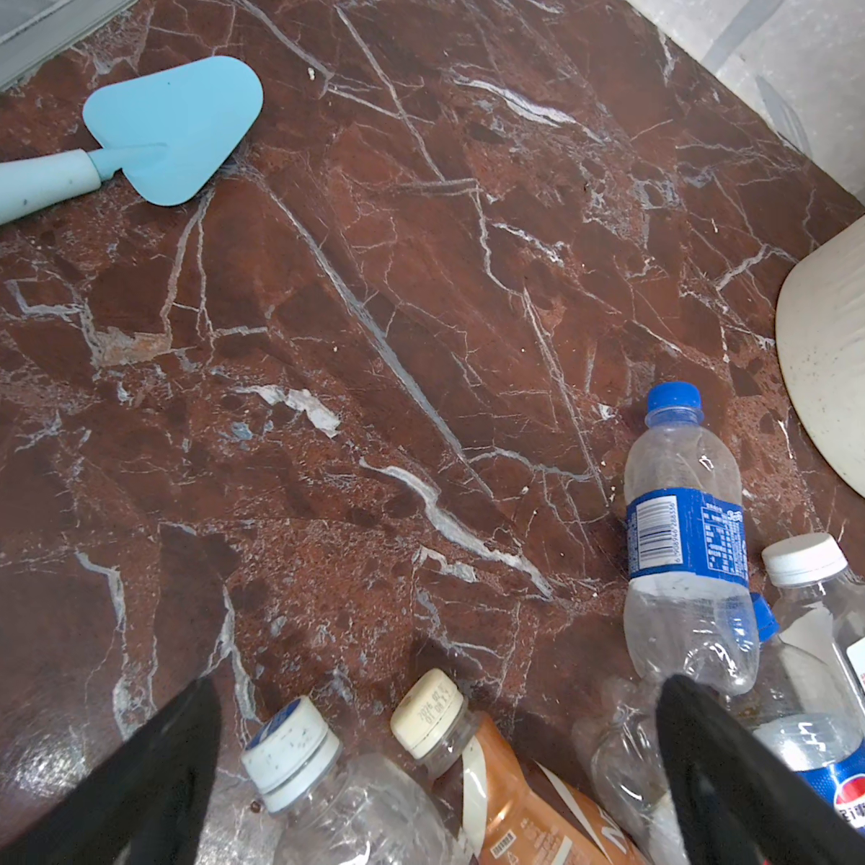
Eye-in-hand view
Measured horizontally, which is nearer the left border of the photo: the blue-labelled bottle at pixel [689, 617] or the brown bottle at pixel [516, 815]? The brown bottle
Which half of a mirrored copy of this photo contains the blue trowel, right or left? Right
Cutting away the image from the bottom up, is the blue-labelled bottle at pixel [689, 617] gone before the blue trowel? Yes
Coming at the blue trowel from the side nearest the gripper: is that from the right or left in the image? Right
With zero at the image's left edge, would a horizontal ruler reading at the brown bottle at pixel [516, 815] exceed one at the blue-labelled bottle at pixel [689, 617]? No
